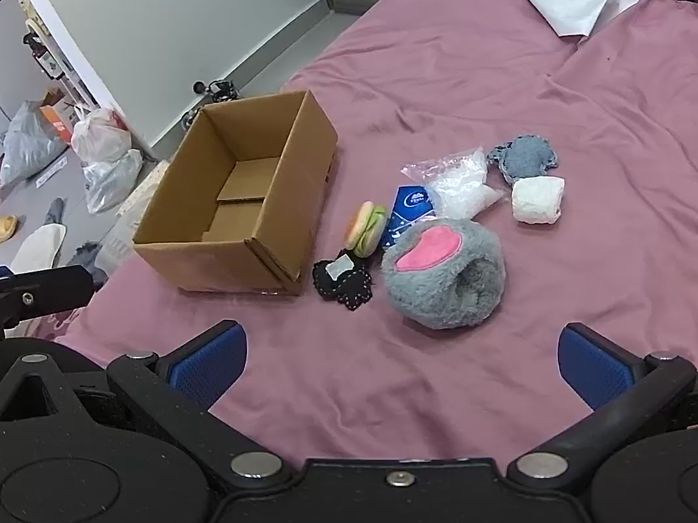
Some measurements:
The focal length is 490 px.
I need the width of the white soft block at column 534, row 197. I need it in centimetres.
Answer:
4.3 cm.
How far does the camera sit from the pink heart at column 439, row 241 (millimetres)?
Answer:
359 mm.
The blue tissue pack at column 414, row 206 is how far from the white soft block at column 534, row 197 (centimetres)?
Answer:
11.1 cm.
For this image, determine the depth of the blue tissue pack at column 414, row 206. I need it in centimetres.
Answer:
45.1 cm.
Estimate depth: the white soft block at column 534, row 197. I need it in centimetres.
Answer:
40.6 cm.
